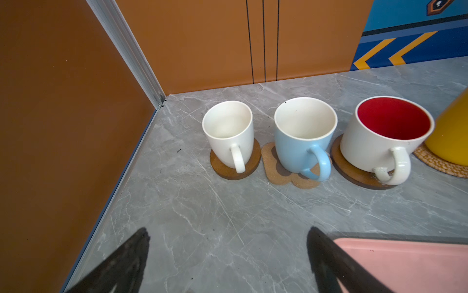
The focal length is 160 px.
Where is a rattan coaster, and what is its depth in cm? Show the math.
Pixel: (280, 176)
Endpoints: (261, 152), (302, 188)
Span in the image = √((302 - 261)² + (188 - 152)²) = 55 px
True span ≈ 9.7 cm
Distance = focal length × true span / span in the image = 160 × 9.7 / 55 = 28.2 cm
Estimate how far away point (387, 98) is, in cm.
25.0
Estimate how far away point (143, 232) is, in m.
0.090
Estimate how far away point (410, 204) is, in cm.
24.1
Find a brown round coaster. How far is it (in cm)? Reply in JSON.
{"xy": [226, 172], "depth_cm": 32.4}
